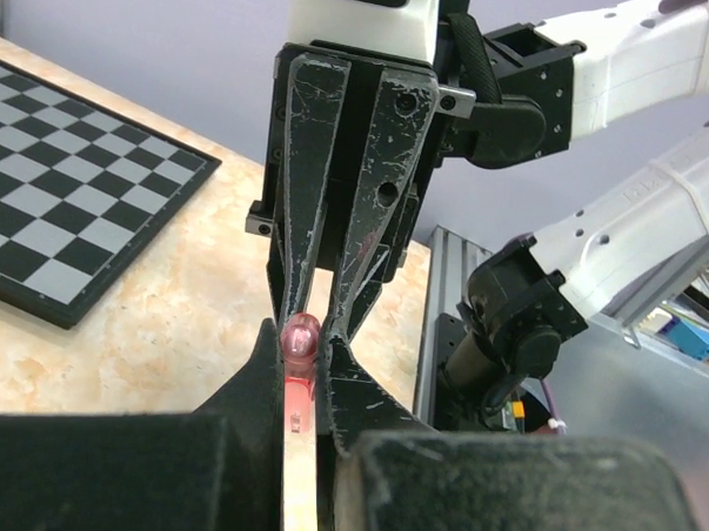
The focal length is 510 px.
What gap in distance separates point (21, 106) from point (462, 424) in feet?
1.813

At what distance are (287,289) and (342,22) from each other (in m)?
0.101

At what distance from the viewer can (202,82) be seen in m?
0.706

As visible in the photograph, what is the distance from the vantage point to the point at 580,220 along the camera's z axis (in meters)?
0.408

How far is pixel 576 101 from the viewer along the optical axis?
0.955 ft

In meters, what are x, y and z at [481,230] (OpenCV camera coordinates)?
(0.182, -0.051, 0.761)

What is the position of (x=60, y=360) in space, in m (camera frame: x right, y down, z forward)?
(-0.208, 0.067, 0.339)

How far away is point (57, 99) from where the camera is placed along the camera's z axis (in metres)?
0.556

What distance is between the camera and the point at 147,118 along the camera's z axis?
0.653 m

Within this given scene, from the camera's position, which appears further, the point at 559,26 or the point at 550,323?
the point at 550,323

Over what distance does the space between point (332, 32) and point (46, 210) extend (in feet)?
1.120

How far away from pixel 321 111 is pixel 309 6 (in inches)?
1.56

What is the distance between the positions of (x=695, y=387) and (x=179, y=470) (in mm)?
837

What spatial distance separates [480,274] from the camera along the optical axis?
1.450ft

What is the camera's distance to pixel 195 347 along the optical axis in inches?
15.78

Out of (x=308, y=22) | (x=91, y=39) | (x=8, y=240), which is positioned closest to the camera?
(x=308, y=22)

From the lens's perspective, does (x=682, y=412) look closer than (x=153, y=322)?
No

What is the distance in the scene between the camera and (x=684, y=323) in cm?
78.7

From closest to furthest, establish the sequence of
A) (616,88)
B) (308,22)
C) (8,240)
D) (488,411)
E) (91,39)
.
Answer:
(308,22) < (616,88) < (8,240) < (488,411) < (91,39)

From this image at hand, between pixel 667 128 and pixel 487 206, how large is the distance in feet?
0.746

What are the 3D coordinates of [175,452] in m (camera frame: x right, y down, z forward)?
(-0.012, 0.013, 0.033)

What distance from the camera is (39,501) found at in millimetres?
30
